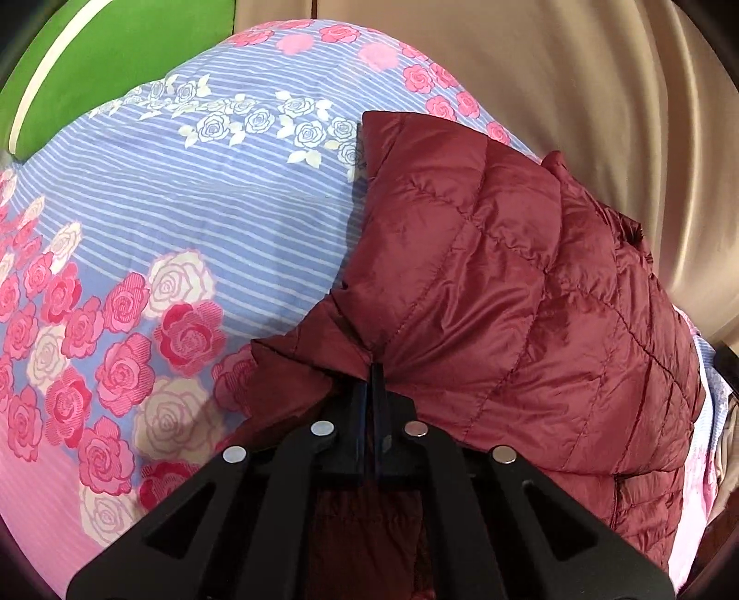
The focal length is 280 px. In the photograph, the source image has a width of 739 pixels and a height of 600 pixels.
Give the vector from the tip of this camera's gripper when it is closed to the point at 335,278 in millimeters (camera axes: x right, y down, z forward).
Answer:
(-17, -45, 11)

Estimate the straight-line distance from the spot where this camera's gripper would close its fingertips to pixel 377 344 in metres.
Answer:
0.028

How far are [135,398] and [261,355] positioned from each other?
0.058 meters

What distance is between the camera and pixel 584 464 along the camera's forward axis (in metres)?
0.114

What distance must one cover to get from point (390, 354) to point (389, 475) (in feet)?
0.171

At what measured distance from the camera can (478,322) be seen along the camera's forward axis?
11.6 cm

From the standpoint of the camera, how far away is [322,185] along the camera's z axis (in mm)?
168

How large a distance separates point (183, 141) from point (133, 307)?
12.5 cm

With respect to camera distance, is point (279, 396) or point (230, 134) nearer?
point (279, 396)

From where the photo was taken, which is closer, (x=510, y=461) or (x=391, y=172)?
(x=510, y=461)

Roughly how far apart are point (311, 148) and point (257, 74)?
3.60 inches

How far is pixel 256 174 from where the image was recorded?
15.3 cm

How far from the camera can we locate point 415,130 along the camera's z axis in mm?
147

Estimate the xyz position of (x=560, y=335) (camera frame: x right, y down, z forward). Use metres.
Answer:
(0.100, 0.020, 0.123)

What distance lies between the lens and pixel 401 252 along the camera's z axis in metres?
0.117

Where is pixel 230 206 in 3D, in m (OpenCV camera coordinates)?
(-0.076, -0.051, 0.138)

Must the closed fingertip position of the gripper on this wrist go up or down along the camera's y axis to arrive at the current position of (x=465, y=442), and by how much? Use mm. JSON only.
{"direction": "down", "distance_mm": 26}

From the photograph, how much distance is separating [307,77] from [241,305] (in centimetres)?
18.5

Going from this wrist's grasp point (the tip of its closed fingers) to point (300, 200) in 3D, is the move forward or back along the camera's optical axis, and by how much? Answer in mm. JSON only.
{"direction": "forward", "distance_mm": 25}

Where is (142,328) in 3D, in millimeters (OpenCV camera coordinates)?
(-97, 13, 93)

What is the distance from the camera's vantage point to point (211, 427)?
0.088 metres

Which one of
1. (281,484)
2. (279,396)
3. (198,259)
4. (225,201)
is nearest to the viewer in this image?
(281,484)

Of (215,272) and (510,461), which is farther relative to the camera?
(215,272)

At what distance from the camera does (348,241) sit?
0.155 meters

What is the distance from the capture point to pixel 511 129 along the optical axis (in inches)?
9.63

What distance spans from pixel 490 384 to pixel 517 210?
0.309 ft

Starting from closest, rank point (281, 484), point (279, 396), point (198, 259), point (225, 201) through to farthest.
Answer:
point (281, 484) → point (279, 396) → point (198, 259) → point (225, 201)
